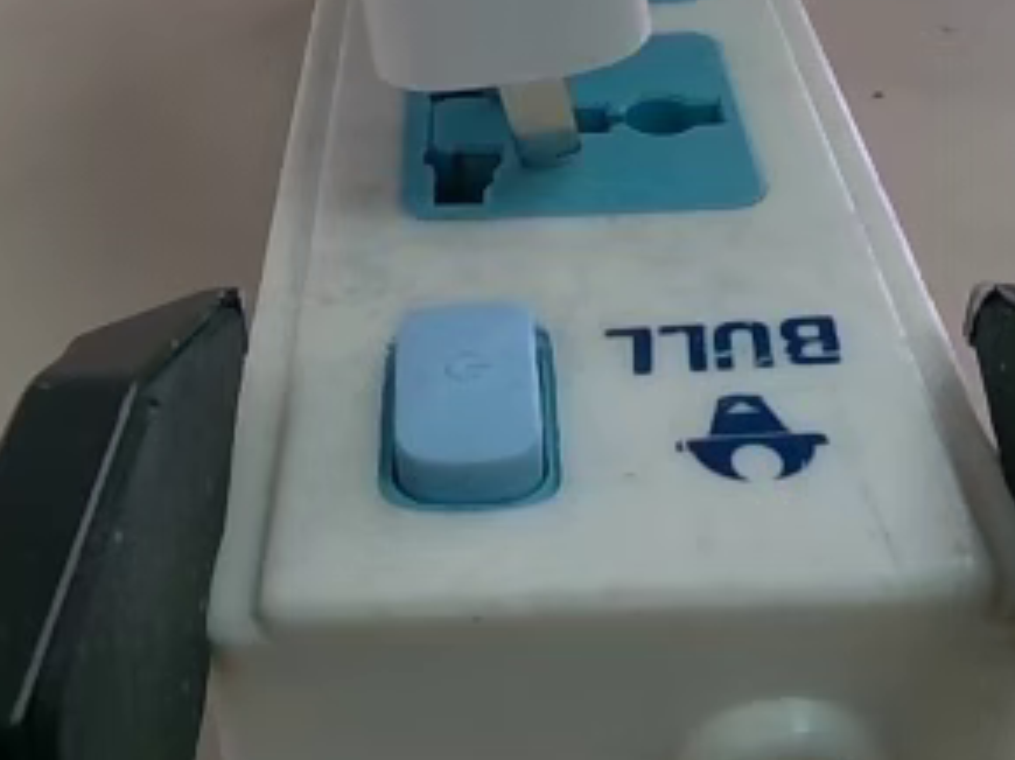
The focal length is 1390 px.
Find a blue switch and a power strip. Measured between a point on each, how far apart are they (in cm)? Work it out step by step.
Blue switch: at (467, 380), depth ≈ 10.1 cm
Power strip: at (764, 565), depth ≈ 8.9 cm
Difference across the image ≈ 2.2 cm
Depth difference = 10.1 - 8.9 = 1.2 cm
Total distance = sqrt(difference across the image^2 + depth difference^2) = sqrt(2.2^2 + 1.2^2) = 2.5 cm
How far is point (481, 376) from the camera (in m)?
0.101
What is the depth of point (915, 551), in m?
0.090
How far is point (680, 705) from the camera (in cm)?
9.3
